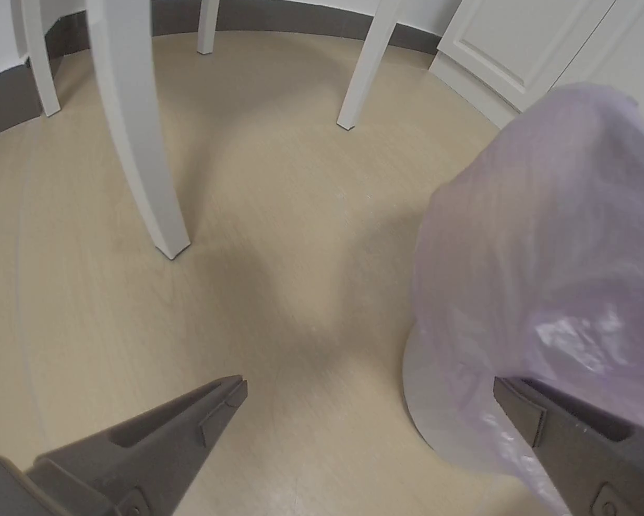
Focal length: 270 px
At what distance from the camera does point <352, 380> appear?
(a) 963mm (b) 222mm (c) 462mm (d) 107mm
b

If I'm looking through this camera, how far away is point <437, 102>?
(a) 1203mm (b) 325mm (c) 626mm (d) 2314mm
c

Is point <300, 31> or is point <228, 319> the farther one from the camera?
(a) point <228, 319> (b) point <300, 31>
b

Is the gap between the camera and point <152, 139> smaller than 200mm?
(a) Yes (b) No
a

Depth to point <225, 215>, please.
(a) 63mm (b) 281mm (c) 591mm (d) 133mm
b

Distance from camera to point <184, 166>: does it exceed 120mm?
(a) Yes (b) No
a

